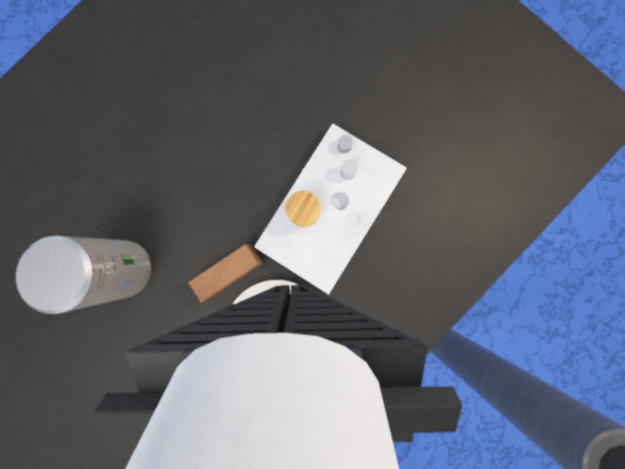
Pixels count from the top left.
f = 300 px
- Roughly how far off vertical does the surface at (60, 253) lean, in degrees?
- 90 degrees
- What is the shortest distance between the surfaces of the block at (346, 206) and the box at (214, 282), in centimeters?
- 0.6cm
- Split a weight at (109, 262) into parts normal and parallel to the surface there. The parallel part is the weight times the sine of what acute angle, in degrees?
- 90 degrees
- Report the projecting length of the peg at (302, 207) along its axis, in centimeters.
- 3.3cm
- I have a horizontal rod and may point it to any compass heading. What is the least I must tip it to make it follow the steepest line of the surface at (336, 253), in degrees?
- 0 degrees
